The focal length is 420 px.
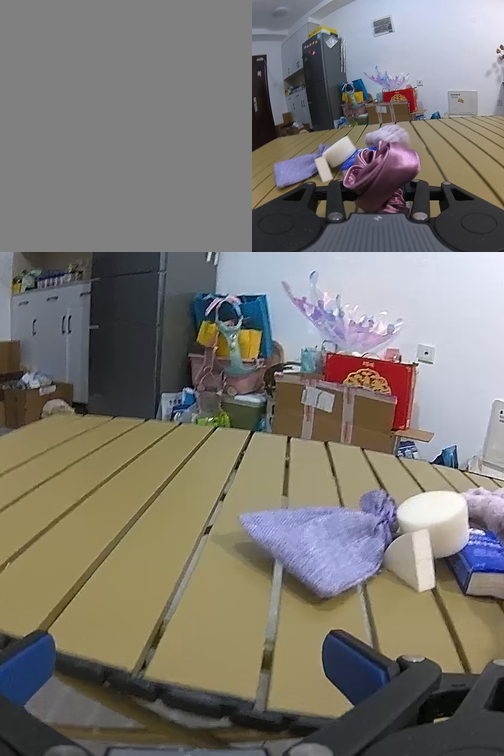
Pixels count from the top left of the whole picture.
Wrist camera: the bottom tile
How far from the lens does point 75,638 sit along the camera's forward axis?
7.76 inches

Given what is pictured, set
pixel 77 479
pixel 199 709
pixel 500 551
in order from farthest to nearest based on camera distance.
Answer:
1. pixel 77 479
2. pixel 500 551
3. pixel 199 709

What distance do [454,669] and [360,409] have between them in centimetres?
148.2

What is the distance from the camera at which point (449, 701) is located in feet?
0.283

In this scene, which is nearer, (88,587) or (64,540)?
(88,587)

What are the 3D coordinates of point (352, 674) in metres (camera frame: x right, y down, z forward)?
(0.031, 0.050, 0.116)

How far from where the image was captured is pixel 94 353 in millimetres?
2202

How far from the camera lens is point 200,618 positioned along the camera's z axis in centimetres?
23.0

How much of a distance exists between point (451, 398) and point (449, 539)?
1943 mm

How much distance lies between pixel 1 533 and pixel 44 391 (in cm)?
264.8

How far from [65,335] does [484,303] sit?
8.692ft

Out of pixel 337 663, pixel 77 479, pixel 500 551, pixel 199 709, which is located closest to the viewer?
pixel 337 663

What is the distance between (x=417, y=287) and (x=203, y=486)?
201.7 centimetres

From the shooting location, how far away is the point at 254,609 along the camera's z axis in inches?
9.65

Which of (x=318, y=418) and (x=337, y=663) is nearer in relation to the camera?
(x=337, y=663)

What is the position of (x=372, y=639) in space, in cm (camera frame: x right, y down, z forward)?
(7.2, 7.8, 23.1)

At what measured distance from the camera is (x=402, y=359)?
200.0 cm

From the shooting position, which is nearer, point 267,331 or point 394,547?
point 394,547

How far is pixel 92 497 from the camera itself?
370 millimetres

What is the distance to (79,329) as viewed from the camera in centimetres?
253.3

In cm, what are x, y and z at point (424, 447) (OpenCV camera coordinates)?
(90.9, -30.2, 207.1)

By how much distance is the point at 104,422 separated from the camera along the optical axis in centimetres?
65.4

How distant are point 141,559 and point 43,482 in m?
0.189
